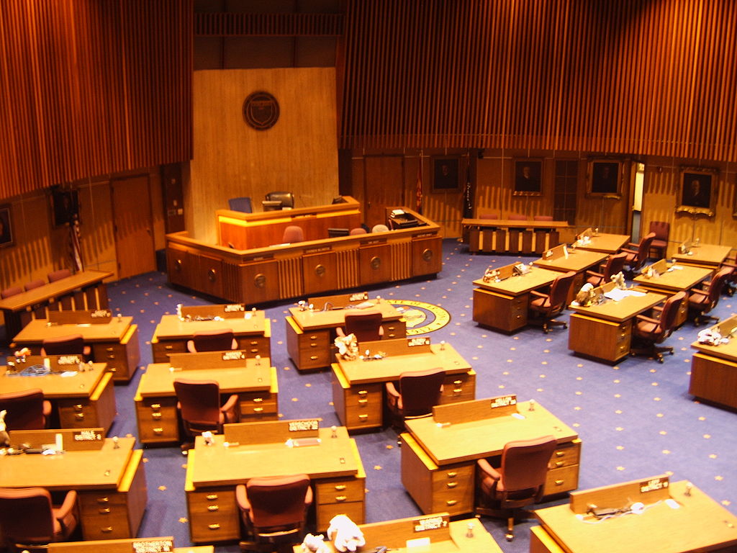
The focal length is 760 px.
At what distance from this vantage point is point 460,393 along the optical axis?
8258 mm

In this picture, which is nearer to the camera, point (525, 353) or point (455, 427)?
point (455, 427)

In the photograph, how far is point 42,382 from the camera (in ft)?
25.9

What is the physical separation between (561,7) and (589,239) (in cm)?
491

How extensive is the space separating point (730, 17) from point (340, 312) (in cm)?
886

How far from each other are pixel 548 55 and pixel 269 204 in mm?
6476

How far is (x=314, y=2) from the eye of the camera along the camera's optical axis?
1547cm

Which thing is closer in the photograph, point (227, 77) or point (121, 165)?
point (121, 165)

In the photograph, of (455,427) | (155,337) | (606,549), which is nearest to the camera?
(606,549)

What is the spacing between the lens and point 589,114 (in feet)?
50.2

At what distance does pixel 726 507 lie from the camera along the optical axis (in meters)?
6.75

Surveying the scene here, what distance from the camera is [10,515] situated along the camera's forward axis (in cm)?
571

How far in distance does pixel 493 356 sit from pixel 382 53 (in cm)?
797

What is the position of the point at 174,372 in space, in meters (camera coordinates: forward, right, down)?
(8.04, -2.06, 1.02)

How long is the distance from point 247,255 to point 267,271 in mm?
466

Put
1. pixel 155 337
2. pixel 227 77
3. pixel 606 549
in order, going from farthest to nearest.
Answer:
pixel 227 77, pixel 155 337, pixel 606 549

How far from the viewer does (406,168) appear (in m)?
17.0

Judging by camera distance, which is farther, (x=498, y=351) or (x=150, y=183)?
(x=150, y=183)

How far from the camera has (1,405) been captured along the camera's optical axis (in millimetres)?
7168

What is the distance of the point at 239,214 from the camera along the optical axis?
13.7 meters

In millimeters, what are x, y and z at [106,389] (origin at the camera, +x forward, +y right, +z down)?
(8156, -2820, 1222)

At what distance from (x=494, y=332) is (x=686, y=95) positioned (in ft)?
20.7

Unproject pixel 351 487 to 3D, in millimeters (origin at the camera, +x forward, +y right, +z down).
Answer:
(6262, -140, 1748)
